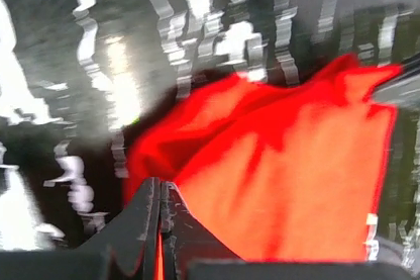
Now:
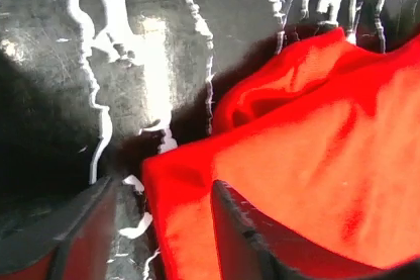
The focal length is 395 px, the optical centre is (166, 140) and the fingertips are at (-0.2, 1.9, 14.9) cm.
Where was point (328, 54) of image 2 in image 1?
[230, 96]
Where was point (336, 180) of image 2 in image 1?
[252, 209]
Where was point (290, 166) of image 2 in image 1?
[209, 202]
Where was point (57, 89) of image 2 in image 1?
out of view
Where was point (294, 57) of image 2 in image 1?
[196, 104]
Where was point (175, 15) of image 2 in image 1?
[71, 76]
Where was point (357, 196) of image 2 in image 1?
[275, 222]
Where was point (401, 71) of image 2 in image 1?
[306, 105]
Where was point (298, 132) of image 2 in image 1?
[212, 172]
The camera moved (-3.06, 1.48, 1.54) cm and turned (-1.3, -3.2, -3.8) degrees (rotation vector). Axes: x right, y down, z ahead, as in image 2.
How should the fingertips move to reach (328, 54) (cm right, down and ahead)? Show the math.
Match in image 1: (230, 96)
Lens distortion: small
Without the rotation = (230, 96) rotated by (1.3, 3.2, 3.8) degrees = (256, 92)
Shift in x = 256 - 328 = -72 px
Pixels from centre = 256 - 166 = 90 px
Depth = (focal length × move right - pixels from centre × move ahead) / shift = (395 × (-3.06) - 90 × 1.54) / (-72) = (-1208.7 - 138.6) / (-72) = -1347.3 / (-72) = 18.7 cm
Right of the camera = (x - centre x) × depth / focal length = (328 - 166) × 18.7 / 395 = 7.7 cm
Down from the camera = (y - centre y) × depth / focal length = (54 - 140) × 18.7 / 395 = -4.1 cm
Offset = (right, down, depth) - fingertips = (7.7, -4.1, 18.7) - (-0.2, 1.9, 14.9) = (7.9, -6.0, 3.8) cm
Is that point where the fingertips would close? no
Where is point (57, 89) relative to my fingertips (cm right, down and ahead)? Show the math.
Match in image 1: out of view, so can't triangulate
Depth ≈ 13.0 cm
Right of the camera = (x - centre x) × depth / focal length = (57 - 166) × 13.0 / 395 = -3.6 cm
Down from the camera = (y - centre y) × depth / focal length = (89 - 140) × 13.0 / 395 = -1.7 cm
Offset = (right, down, depth) - fingertips = (-3.6, -1.7, 13.0) - (-0.2, 1.9, 14.9) = (-3.4, -3.6, -1.9) cm
Is that point where the fingertips would close? no
